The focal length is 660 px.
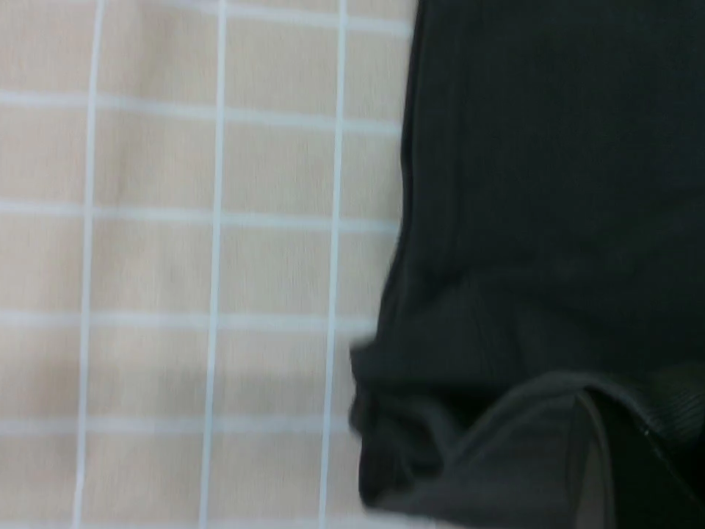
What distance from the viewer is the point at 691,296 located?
280mm

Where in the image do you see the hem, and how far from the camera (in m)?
[681,390], 0.107 m

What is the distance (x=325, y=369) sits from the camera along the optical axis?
0.274 metres

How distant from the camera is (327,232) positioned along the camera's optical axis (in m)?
0.273

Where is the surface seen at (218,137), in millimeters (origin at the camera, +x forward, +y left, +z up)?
(267, 53, 51)

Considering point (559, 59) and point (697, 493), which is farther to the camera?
point (559, 59)

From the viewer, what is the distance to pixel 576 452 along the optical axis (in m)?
0.109

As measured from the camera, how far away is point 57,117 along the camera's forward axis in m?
0.260

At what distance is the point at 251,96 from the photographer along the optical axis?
268mm

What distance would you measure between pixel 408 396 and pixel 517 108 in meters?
0.130

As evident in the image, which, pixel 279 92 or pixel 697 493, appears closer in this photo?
pixel 697 493

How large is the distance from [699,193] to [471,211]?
4.01 inches

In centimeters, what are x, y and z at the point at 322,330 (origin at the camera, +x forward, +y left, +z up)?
(27.4, 1.2, -2.7)

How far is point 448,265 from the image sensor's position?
0.273 m

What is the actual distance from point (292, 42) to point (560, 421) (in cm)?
18.2

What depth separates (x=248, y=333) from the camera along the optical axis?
27.0 centimetres

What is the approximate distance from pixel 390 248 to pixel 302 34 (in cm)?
9.3

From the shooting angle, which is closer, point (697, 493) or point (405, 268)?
point (697, 493)
